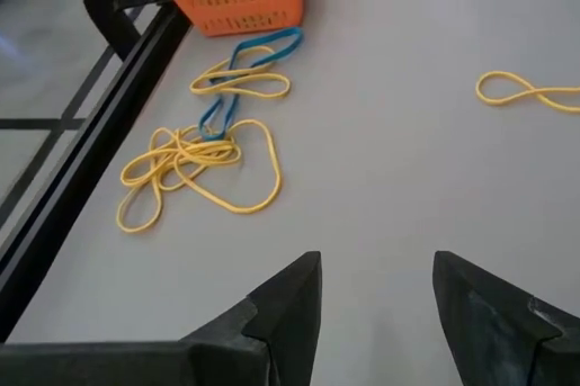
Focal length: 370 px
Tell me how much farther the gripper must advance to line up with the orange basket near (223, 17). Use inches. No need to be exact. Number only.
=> 10
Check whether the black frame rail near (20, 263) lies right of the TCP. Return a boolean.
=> false
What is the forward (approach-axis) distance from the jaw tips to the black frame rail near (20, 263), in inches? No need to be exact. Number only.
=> 4
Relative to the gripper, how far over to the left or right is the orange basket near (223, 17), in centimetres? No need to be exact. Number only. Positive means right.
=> -11
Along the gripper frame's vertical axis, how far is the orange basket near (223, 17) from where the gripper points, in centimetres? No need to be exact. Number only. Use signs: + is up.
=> 10
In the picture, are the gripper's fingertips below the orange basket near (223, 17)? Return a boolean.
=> true
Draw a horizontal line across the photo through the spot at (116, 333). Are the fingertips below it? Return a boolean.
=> false
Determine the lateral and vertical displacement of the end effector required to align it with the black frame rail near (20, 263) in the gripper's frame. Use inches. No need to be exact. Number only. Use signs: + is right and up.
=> (-8, -2)
